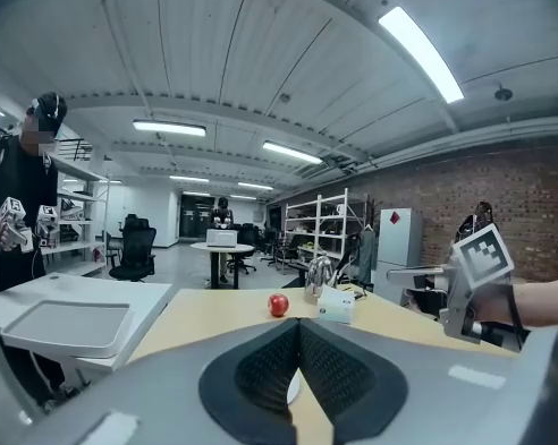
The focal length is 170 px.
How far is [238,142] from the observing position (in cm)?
356.5

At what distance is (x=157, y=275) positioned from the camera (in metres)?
2.98

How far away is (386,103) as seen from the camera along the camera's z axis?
1.85 metres

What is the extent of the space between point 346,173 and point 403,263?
2.54 meters

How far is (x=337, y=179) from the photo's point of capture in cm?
445.3

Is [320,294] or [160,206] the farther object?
[160,206]

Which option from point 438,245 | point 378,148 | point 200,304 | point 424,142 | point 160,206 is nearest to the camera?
point 200,304

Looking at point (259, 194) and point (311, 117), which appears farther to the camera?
point (259, 194)

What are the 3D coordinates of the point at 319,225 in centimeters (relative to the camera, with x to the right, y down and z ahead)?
(99.2, 7.7, 413.8)

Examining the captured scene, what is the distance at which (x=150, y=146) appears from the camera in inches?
138.70

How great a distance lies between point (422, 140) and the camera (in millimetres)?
2398

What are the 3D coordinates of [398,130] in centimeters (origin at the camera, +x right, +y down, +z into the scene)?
(198.9, -162.3, 235.8)

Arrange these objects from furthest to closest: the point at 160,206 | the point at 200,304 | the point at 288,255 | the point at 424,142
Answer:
the point at 160,206, the point at 288,255, the point at 424,142, the point at 200,304

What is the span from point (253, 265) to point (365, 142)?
4.06 meters

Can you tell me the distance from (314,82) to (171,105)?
77.50 inches

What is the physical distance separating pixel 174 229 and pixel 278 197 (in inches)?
154.25

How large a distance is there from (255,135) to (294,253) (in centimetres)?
299.7

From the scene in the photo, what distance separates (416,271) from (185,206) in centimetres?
642.2

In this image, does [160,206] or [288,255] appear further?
[160,206]

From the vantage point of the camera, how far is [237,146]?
378.8 centimetres

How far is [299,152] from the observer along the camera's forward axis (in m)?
3.07

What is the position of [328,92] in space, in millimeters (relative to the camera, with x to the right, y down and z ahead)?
(604, -1726, 1915)

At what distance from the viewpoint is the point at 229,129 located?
3060mm
